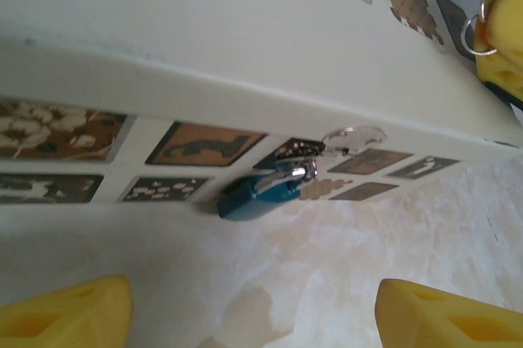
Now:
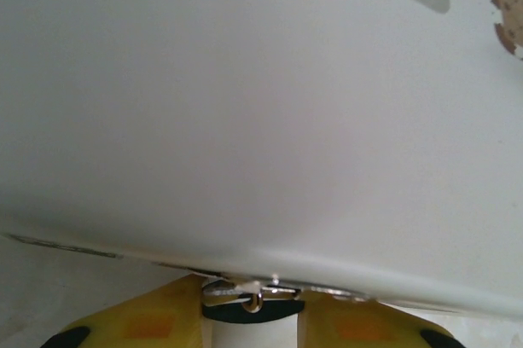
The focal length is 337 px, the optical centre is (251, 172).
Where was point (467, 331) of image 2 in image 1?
[401, 247]
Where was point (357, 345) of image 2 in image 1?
on the gripper
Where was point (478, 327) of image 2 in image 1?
[407, 246]
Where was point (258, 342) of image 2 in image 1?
[266, 230]
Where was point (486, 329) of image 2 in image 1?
[413, 248]
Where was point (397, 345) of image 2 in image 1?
on the gripper
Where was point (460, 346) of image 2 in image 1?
on the gripper
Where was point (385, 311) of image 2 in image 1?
on the gripper
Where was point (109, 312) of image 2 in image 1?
on the gripper
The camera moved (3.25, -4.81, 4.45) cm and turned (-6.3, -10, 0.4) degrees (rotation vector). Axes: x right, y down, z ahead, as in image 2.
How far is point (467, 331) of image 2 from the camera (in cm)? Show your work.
Match in image 1: (401, 247)
Lens distortion: small
Corrected for the turn = (401, 247) rotated by (6.3, 10, -0.4) degrees = (475, 213)
Parallax in y = 213 - 331 = -118 px
Pixels from centre = 213 - 172 = 41 px
Depth = (focal length × move down - pixels from centre × move ahead) / parallax = (337 × (-4.81) - 41 × 4.45) / (-118) = (-1620.97 - 182.45) / (-118) = -1803.42 / (-118) = 15.3 cm
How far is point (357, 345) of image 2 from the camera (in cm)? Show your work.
Match in image 1: it moves with the camera, so can't triangulate
Depth ≈ 6.0 cm
